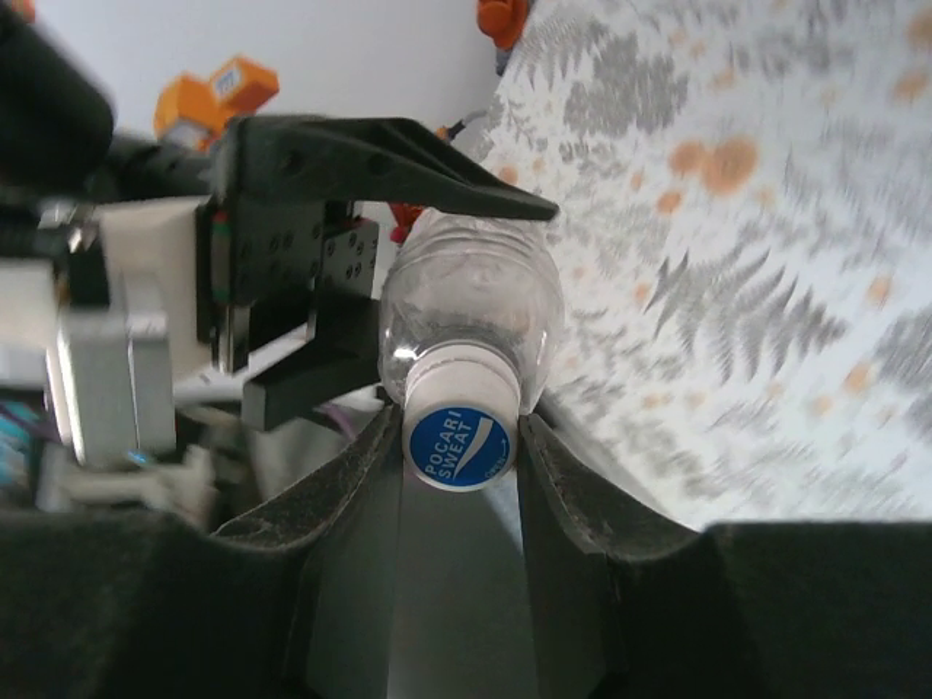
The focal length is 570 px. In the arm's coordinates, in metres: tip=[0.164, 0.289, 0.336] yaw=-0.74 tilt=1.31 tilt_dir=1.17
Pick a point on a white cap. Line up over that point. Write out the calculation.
White cap: at (459, 418)
Where the gripper would land: (462, 420)
Gap right in the image ≈ 0.012 m
Gap up in the image ≈ -0.001 m
Image right, in the arm's axes = (cos(yaw), sin(yaw)) = (cos(-0.74), sin(-0.74)) = (0.738, -0.674)
Image up, in the arm's axes = (-sin(yaw), cos(yaw)) = (0.674, 0.738)
Move = gap right · image right + gap up · image up = 0.012 · (0.738, -0.674) + (-0.001) · (0.674, 0.738) = (0.008, -0.009) m
Goal = tip + move = (0.164, 0.289) + (0.008, -0.009) = (0.172, 0.280) m
Length of the move = √(0.008² + (-0.009)²) = 0.012 m
Lined up to begin with (within 0.02 m)? 0.012 < 0.02, so yes
